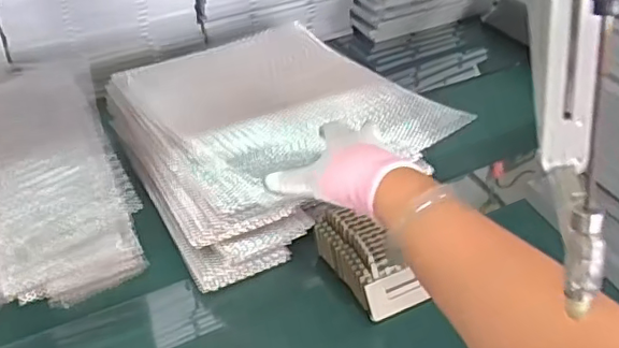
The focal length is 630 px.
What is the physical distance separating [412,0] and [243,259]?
0.62 meters

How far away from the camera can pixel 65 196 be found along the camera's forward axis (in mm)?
572

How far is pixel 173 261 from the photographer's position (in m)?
0.71

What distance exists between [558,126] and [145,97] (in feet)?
1.96

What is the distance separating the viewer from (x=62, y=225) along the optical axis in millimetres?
549

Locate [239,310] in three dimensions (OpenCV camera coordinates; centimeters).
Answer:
(-8.3, 16.1, 74.5)

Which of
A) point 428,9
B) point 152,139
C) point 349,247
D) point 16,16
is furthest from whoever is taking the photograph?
point 428,9

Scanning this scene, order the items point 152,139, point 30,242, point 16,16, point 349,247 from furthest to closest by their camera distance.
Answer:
point 16,16
point 152,139
point 349,247
point 30,242

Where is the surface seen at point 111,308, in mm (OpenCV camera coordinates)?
(-220, 150, 704)

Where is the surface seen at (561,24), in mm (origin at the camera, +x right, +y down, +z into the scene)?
(106, -63, 266)

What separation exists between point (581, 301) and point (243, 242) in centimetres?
45.2

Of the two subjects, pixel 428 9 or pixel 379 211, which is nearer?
pixel 379 211

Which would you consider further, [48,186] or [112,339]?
[112,339]

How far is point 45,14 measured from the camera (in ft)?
2.89

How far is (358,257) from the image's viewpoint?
656 mm

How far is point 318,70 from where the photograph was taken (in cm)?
83.2

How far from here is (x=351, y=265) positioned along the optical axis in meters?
0.66

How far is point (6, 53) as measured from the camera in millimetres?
864

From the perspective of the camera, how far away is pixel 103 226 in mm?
544

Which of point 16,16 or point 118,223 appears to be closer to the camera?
point 118,223

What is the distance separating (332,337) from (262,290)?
0.10m

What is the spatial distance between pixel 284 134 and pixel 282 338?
24.2 cm

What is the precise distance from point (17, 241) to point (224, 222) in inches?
7.59
